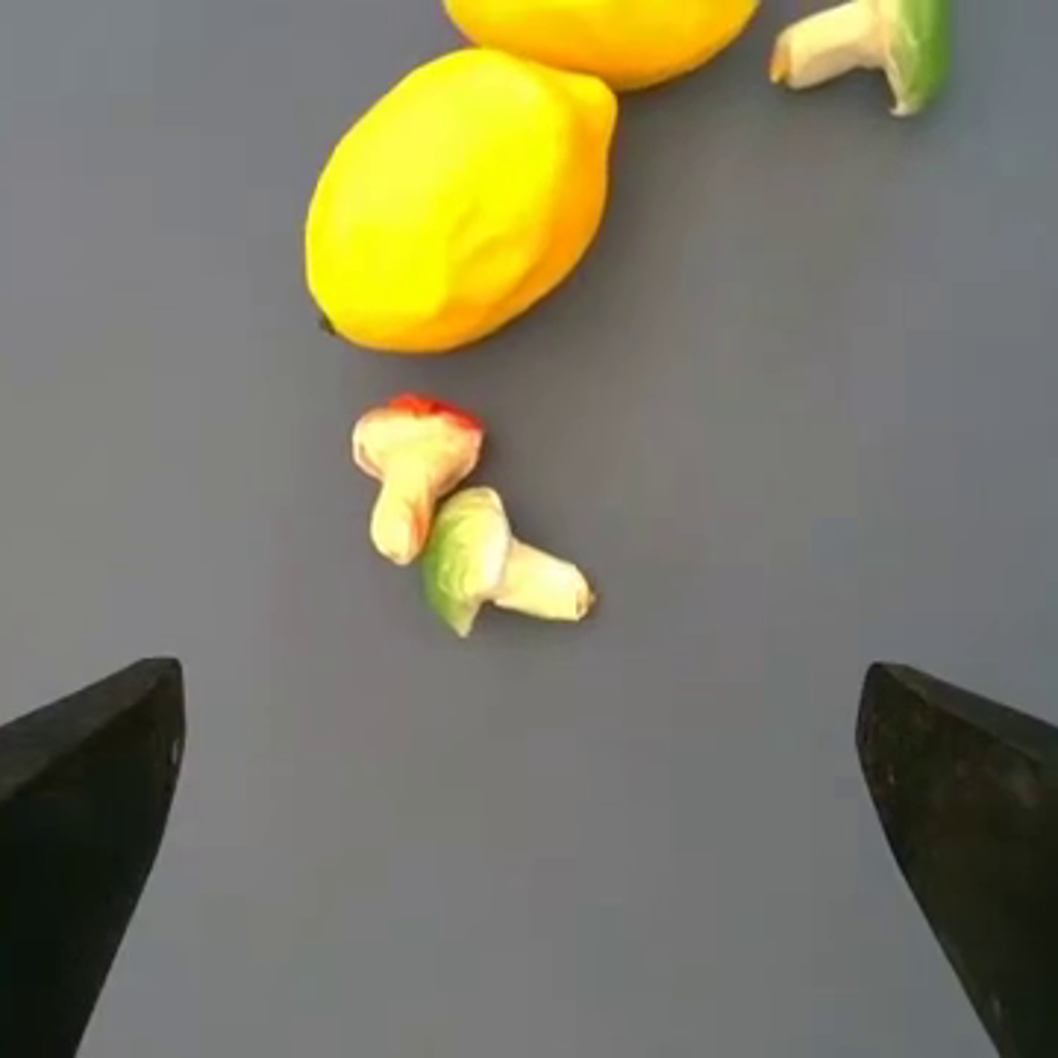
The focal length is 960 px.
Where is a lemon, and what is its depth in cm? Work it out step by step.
Location: (456, 204)
Endpoints: (415, 352), (500, 55)
Size in the image = √((500 - 415)² + (352 - 55)²) = 309 px
True size ≈ 5.9 cm
Depth = focal length × true size / size in the image = 960 × 5.9 / 309 = 18.3 cm
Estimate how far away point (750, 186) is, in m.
0.202
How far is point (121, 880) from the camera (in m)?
0.090
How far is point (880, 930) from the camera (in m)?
0.182
